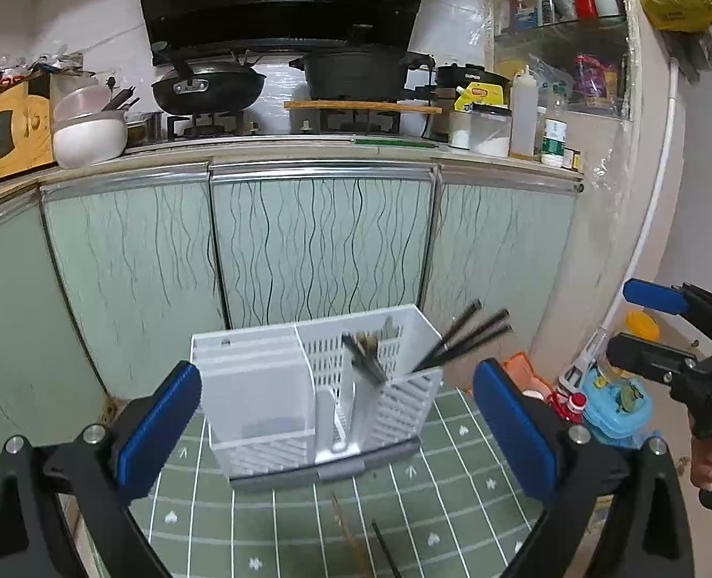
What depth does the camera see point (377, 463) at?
36.3 centimeters
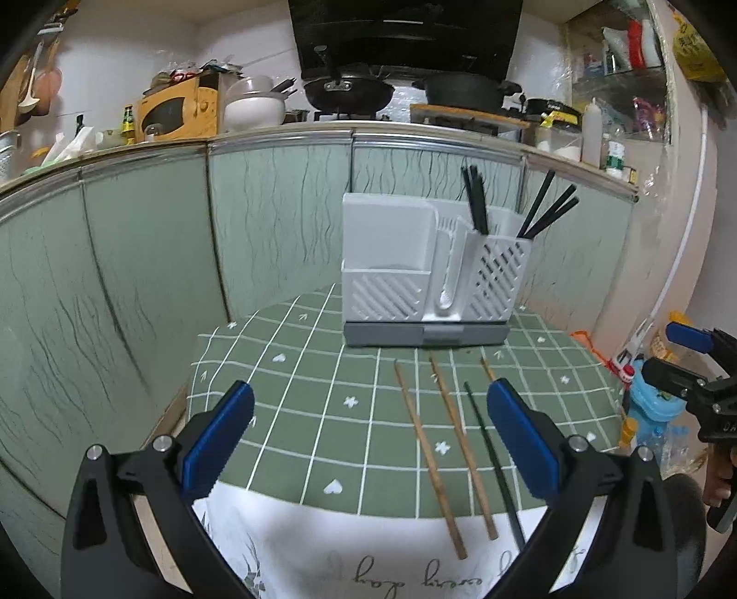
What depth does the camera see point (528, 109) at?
80.0 centimeters
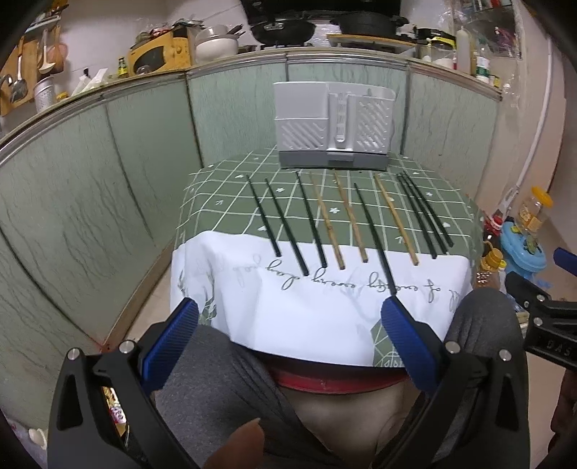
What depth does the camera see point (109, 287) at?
53.5 centimeters
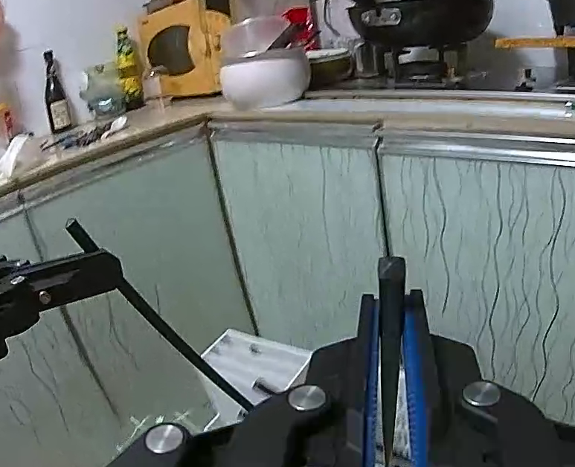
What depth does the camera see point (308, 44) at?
127.5 centimeters
